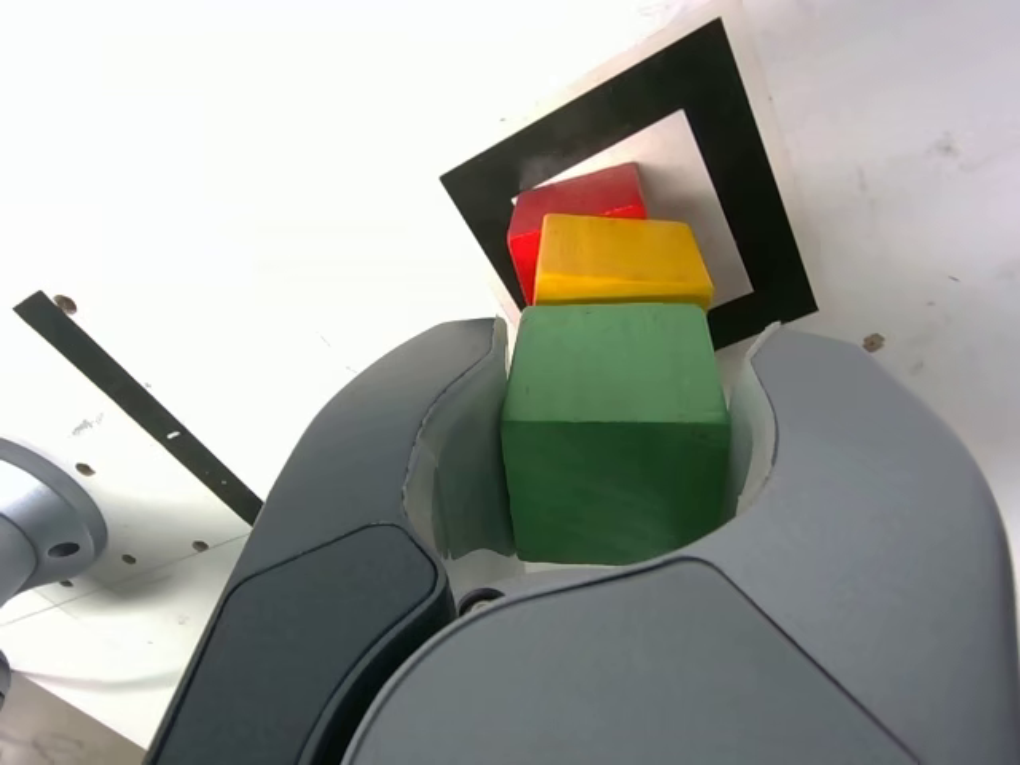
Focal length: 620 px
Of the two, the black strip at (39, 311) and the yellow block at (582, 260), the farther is the black strip.
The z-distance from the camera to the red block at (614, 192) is 185 millimetres.
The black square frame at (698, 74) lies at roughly 185 millimetres from the camera.
